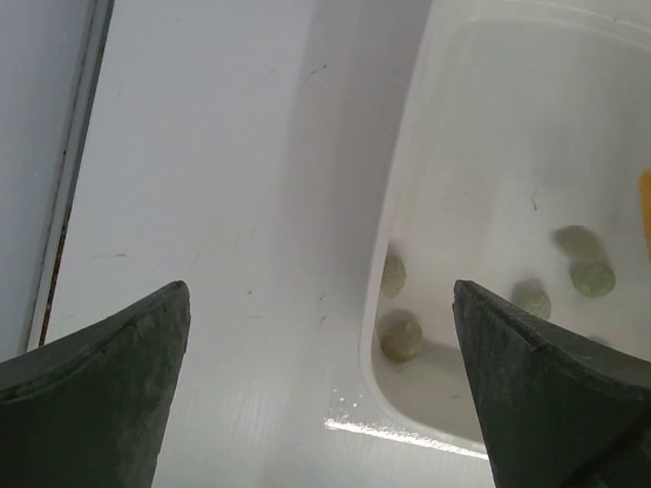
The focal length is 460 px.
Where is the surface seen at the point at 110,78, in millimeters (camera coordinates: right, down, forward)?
(-176, -136, 370)

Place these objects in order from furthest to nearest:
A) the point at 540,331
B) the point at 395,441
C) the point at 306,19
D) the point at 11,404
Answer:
the point at 395,441
the point at 306,19
the point at 540,331
the point at 11,404

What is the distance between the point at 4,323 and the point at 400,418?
330 millimetres

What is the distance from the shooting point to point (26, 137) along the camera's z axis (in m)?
0.363

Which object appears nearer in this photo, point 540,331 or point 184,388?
point 540,331

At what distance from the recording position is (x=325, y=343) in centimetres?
39.1

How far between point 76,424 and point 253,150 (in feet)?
1.031

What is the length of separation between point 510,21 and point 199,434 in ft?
1.434

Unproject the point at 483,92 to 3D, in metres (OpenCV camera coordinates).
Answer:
(0.132, -0.126, 0.376)

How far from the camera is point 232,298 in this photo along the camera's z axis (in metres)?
0.386

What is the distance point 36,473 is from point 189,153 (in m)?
0.330

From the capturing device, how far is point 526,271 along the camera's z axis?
38.9cm

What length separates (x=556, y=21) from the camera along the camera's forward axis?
0.369 meters

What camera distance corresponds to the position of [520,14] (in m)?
0.366

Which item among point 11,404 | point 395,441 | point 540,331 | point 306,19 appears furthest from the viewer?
point 395,441

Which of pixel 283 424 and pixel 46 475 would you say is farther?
pixel 283 424

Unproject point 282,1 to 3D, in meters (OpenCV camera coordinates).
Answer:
(-0.036, -0.198, 0.368)

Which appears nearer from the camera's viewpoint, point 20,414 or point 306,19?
point 20,414

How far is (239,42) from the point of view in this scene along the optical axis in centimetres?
37.0

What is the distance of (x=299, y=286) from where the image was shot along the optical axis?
0.387 metres

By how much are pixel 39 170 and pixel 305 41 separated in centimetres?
24.3

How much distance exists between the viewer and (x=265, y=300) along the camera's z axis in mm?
387

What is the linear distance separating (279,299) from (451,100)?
21.9cm
